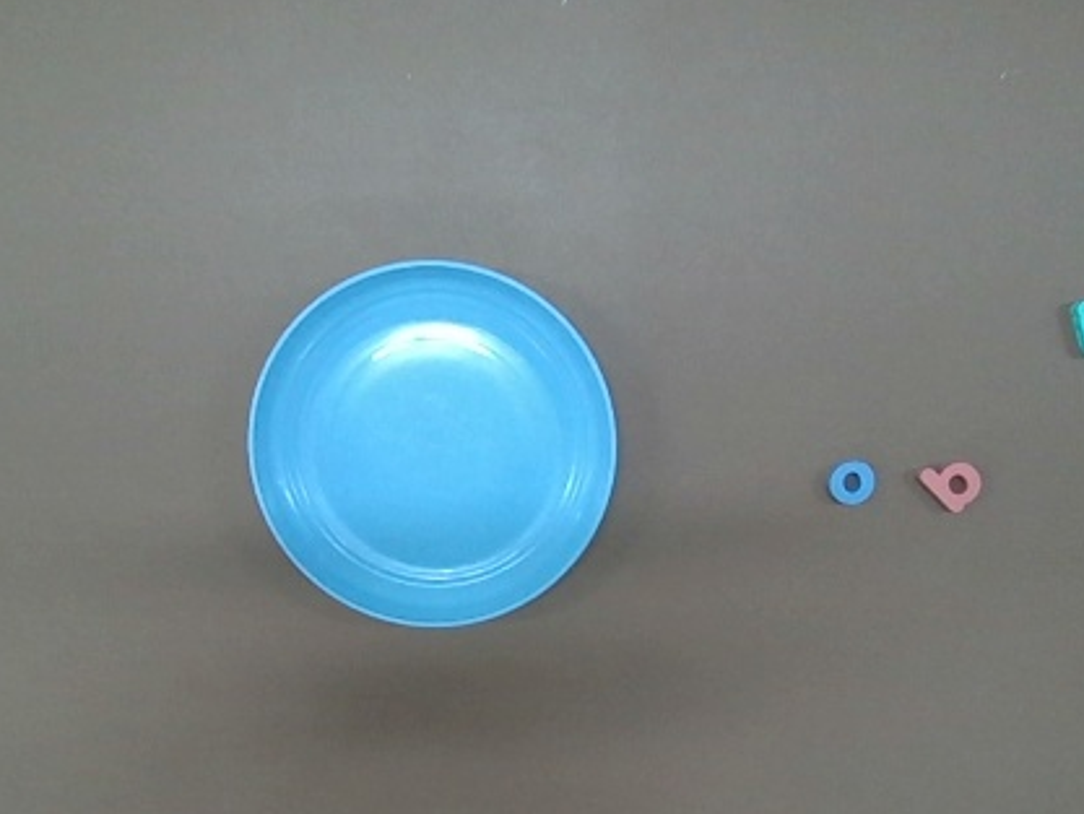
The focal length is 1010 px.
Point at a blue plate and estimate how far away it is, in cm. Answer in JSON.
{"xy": [432, 443], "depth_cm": 55.8}
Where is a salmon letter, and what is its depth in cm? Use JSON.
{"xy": [950, 485], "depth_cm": 56.3}
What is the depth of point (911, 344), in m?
0.551
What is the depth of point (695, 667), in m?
0.588
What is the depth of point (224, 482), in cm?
56.9
